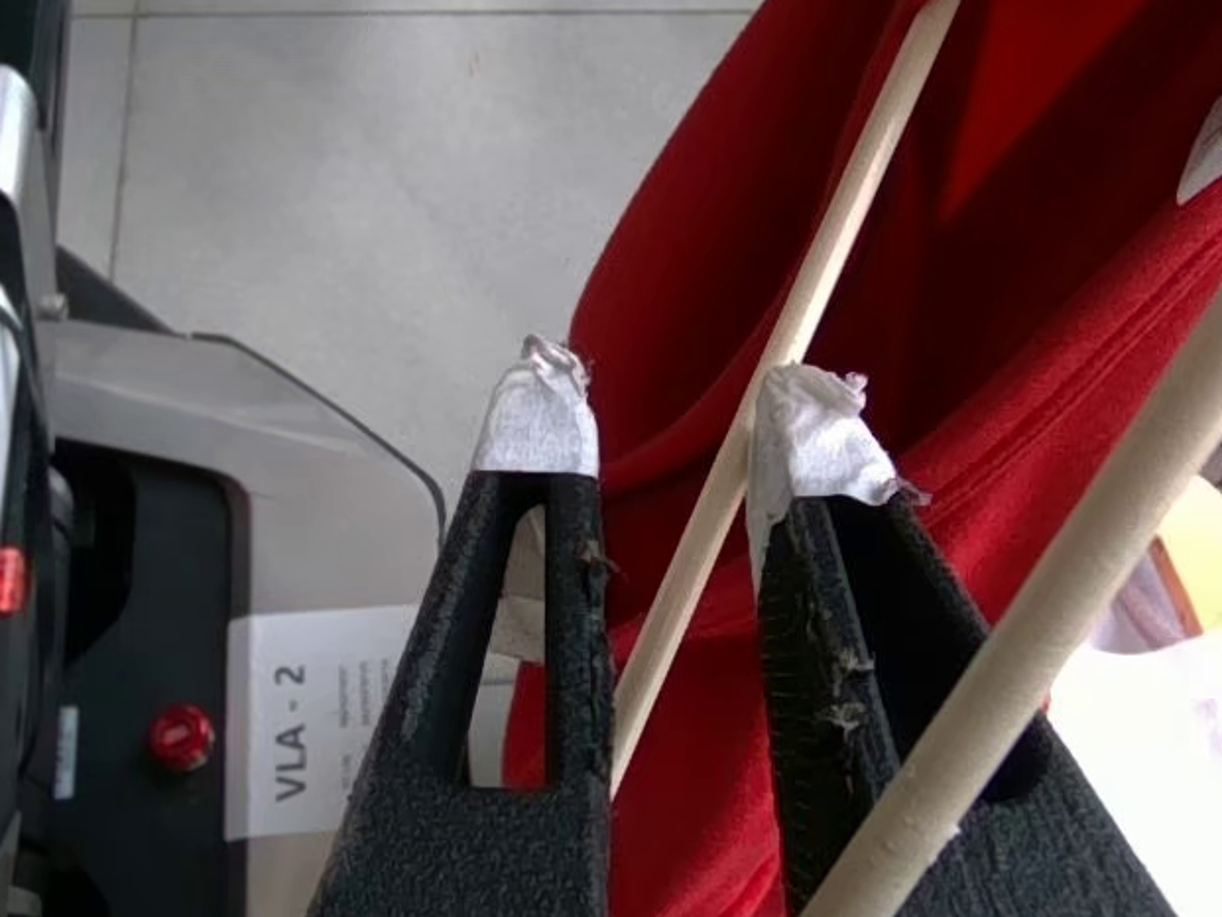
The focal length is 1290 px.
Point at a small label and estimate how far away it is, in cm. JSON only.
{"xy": [309, 660], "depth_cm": 59.4}
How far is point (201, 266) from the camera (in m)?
1.003
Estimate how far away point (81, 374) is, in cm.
66.0
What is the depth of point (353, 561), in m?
0.618
